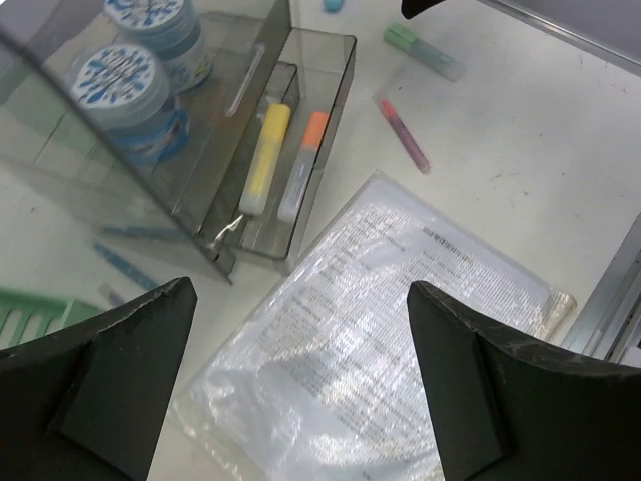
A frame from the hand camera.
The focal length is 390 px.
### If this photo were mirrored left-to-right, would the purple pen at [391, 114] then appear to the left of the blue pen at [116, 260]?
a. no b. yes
b. yes

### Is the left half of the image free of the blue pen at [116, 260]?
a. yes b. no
b. no

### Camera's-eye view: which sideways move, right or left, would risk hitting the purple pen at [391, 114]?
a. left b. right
b. right

